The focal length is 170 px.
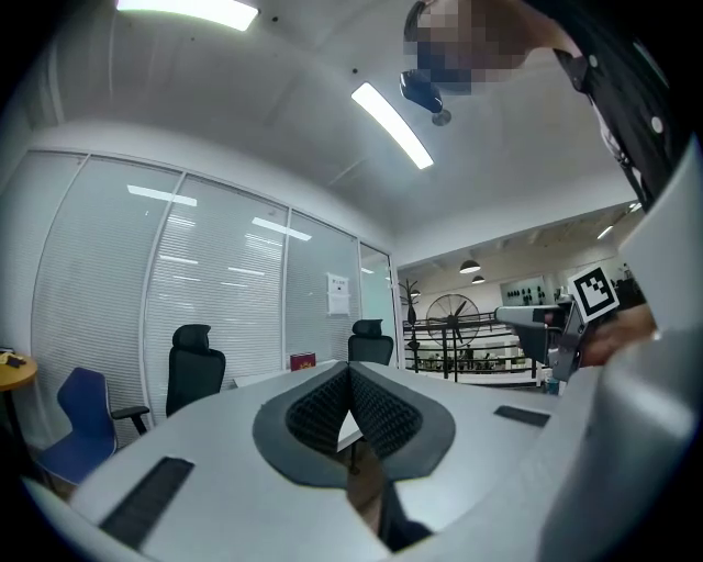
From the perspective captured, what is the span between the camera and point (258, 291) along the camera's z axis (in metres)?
1.290

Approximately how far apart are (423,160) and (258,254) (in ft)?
6.503

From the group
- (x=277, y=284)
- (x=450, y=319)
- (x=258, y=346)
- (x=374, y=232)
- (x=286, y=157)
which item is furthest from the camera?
(x=374, y=232)

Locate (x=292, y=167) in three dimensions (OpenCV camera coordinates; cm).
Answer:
(-67.8, -140.1, 174.9)

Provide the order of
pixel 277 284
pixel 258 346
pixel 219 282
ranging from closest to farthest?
pixel 219 282 < pixel 258 346 < pixel 277 284

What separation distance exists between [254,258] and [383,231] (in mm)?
2374

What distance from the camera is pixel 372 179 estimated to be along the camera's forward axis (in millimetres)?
2582

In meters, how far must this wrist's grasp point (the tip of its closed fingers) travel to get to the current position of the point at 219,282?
1.382

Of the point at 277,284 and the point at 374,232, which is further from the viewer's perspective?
the point at 374,232

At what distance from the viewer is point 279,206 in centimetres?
156.8

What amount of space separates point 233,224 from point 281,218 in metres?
0.486

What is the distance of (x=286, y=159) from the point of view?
5.562ft

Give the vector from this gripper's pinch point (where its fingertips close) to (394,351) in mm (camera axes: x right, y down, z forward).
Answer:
(777, 1133, 2516)

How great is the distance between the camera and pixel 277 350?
4.241ft

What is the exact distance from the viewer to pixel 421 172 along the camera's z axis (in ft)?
7.901

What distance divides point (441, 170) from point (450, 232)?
1.095m

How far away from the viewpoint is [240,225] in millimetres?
1255

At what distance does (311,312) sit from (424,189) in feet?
9.816

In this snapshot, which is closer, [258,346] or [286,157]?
[258,346]

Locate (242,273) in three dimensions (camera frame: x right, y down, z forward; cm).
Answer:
(-85.9, -6.3, 121.7)

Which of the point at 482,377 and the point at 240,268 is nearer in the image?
the point at 240,268

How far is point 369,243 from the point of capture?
258.3 centimetres

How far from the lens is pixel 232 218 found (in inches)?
47.75

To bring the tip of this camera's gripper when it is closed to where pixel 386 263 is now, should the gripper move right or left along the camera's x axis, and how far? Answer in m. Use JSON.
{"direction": "right", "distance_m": 0.670}

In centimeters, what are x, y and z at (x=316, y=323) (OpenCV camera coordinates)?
(-31.5, 42.1, 163.1)

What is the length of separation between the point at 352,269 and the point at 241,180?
5.287 feet

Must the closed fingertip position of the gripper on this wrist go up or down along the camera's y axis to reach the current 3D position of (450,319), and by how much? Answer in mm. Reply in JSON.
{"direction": "down", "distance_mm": 474}
